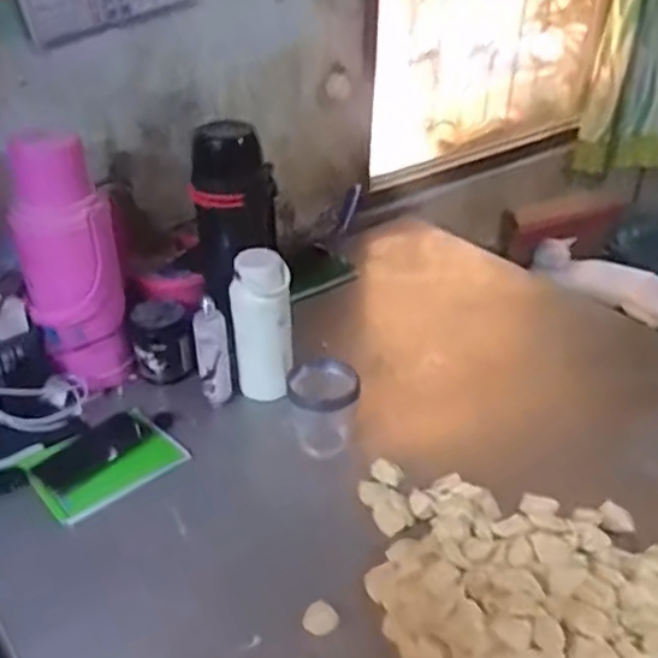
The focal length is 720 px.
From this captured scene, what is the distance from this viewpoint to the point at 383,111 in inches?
106.97

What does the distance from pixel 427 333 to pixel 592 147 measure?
3.015 ft

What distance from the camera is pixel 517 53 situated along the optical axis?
2567mm

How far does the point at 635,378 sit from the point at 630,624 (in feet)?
2.175

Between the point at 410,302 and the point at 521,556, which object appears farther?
the point at 410,302

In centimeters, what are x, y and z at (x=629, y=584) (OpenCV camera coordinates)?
(32.5, 27.7, 77.0)

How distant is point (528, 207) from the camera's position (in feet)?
7.143

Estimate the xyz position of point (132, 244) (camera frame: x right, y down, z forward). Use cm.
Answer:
(-37.3, -15.8, 137.3)

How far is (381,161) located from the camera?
2772 millimetres

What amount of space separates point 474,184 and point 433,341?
2.593 ft

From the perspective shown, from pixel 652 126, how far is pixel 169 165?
1565mm

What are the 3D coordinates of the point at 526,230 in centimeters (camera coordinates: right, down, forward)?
(58.6, -28.8, 220.7)

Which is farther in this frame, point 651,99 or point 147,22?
point 651,99

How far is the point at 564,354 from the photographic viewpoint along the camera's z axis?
139.7 cm

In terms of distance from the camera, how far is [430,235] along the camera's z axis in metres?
1.836

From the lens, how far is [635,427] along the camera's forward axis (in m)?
1.213

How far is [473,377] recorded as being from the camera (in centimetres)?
134.3

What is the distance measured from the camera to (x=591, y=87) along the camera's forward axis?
2.072m

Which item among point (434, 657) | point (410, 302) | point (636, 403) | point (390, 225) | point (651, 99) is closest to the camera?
point (434, 657)

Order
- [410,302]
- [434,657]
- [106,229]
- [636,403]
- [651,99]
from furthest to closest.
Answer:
[651,99] > [410,302] > [636,403] > [106,229] > [434,657]

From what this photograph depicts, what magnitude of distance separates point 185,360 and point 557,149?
1.332 metres

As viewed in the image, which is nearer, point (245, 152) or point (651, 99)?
point (245, 152)
